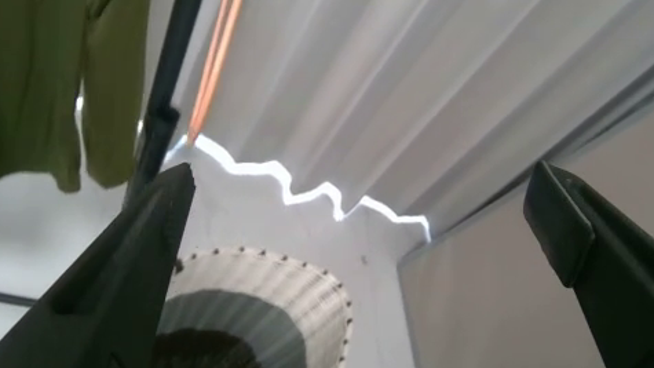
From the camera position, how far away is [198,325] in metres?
0.881

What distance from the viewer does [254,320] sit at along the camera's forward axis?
0.881 m

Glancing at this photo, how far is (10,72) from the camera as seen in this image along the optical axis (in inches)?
18.99

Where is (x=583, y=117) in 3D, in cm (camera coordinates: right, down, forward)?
(72.2, -18.6, 124.9)

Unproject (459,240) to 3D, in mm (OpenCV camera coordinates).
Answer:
(392, 166, 1320)

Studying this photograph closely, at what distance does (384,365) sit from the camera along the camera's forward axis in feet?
4.075

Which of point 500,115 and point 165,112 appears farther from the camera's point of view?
point 500,115

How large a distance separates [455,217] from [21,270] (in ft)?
4.136

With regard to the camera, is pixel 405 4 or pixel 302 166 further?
pixel 302 166

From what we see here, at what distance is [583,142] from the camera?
1.293 meters

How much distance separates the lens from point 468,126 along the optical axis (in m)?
1.257

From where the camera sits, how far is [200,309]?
2.726 ft

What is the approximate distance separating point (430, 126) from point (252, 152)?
527 millimetres

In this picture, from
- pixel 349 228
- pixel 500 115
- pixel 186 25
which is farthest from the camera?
pixel 349 228

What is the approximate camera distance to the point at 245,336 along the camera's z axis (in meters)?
0.919

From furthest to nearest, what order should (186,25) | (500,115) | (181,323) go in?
(500,115)
(181,323)
(186,25)

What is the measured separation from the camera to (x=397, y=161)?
134.6cm

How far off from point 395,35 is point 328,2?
0.551 ft

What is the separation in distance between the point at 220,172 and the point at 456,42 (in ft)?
2.468

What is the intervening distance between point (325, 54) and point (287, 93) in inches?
6.08

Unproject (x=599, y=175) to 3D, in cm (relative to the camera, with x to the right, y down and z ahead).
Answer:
(64.5, -2.0, 104.8)

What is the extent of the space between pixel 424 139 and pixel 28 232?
1.024m

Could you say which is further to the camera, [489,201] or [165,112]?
[489,201]
